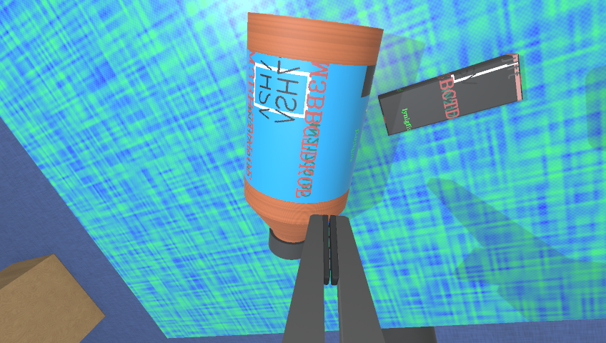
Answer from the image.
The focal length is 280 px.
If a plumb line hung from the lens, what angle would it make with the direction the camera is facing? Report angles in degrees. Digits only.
29
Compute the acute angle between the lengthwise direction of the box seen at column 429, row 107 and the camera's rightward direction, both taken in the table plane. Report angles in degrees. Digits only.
21
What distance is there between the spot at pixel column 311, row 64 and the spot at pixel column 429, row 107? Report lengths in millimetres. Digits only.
81
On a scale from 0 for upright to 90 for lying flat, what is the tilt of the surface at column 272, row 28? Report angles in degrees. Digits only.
68
